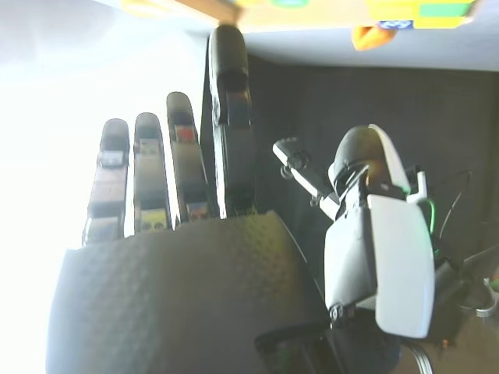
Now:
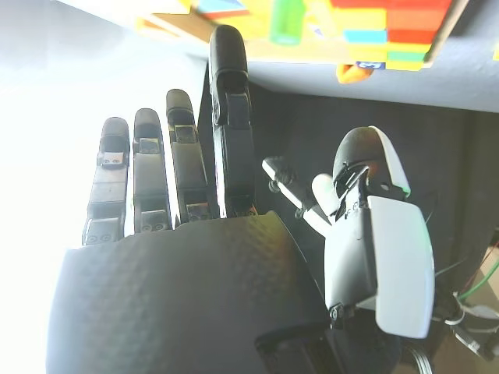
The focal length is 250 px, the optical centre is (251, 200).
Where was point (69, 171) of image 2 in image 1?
[73, 167]
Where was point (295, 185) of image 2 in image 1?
[310, 170]
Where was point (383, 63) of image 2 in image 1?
[411, 21]
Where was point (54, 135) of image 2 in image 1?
[54, 131]
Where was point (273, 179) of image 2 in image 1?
[285, 164]
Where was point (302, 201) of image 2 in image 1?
[318, 188]
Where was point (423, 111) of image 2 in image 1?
[449, 76]
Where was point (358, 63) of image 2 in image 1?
[380, 23]
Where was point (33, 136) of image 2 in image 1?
[32, 134]
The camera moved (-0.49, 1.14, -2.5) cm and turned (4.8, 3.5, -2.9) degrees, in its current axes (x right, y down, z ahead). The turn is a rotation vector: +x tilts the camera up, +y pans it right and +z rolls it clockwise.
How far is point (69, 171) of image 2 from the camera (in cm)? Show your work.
Same point in image 1: (73, 167)
Lens distortion: too large to triangulate
Estimated depth ≈ 39.2 cm
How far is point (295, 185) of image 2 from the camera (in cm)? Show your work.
Same point in image 1: (310, 170)
Lens distortion: small
Without the rotation = (310, 170) rotated by (-4.8, -3.5, 2.9) degrees = (295, 194)
Shift in y = 194 − 185 = 9 px, too small to triangulate
Estimated depth ≈ 38.4 cm
